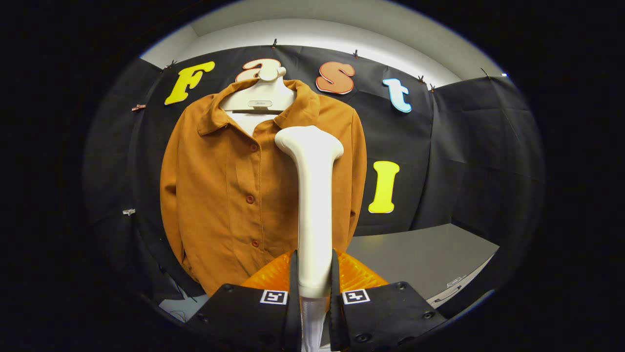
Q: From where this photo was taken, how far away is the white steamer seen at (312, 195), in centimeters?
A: Around 13.1 cm.
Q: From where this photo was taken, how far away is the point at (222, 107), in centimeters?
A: Around 24.9 cm.
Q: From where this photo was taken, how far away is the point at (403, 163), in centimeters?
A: Around 81.5 cm.
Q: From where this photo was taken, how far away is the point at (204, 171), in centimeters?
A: Around 24.1 cm.
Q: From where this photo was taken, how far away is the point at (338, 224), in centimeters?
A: Around 28.1 cm.
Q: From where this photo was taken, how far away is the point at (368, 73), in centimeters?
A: Around 68.5 cm.
